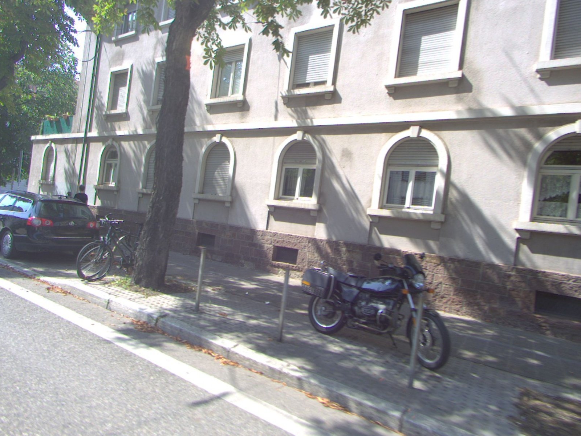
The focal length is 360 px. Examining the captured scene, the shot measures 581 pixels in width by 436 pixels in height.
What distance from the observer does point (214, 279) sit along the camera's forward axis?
7.79 meters

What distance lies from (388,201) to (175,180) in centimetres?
519

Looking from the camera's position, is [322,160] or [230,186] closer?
[322,160]

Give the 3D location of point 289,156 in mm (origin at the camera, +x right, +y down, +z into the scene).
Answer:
(-16, -1661, 10132)

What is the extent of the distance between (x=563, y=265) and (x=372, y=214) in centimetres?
374

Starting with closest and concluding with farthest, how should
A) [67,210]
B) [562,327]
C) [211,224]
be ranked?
[562,327]
[67,210]
[211,224]

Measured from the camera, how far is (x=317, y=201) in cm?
936

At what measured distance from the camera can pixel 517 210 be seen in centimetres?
702

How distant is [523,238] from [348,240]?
360 cm

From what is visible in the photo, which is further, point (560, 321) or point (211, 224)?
point (211, 224)

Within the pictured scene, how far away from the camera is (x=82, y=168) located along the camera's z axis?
15.9 m

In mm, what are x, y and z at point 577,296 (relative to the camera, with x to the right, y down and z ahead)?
(5181, 1363, 6454)

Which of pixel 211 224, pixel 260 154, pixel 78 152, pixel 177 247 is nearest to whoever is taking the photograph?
pixel 260 154

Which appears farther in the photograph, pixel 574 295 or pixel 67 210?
pixel 67 210

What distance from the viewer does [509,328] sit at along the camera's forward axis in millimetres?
6493

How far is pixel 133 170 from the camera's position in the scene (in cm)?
1388

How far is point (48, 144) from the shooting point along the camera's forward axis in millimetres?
17726

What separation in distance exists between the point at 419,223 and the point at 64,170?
1624 cm

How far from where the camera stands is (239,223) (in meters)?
10.8

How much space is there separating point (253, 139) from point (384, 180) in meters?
4.23

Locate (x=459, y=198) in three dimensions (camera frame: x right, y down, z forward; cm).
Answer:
(356, -40, 760)

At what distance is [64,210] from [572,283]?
11.0m

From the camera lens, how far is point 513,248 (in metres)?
7.00
